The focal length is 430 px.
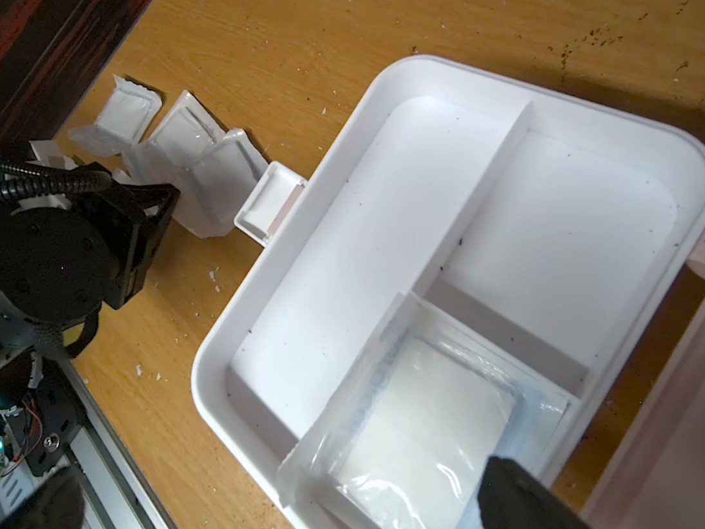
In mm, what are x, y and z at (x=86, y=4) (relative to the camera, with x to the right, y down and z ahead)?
(-394, -360, 564)

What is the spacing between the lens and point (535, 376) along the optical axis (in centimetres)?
19.3

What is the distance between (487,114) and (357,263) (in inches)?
3.86

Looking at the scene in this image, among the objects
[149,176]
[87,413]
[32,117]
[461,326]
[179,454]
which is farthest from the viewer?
[32,117]

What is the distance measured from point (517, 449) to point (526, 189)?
0.359ft

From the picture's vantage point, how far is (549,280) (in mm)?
213

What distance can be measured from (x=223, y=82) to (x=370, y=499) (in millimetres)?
422

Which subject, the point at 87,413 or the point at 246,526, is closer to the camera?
the point at 246,526

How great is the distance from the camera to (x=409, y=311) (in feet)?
0.710

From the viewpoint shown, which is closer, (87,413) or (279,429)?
(279,429)

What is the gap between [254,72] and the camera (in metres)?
0.461

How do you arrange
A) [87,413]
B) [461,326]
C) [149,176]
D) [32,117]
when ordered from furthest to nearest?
[32,117]
[149,176]
[87,413]
[461,326]

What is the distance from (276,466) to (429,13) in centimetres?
38.6

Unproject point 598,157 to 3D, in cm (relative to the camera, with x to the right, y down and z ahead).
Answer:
(10.9, -4.6, 21.8)

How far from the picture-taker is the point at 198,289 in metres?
0.398

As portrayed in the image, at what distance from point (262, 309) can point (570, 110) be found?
18.1cm

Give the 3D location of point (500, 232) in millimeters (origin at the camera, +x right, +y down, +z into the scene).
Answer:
(68, -15, 225)

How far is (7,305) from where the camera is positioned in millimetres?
169

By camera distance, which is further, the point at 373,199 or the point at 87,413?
the point at 87,413

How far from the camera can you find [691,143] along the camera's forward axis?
0.196m

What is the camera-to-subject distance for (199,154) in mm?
443

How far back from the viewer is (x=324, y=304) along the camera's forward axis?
243 mm
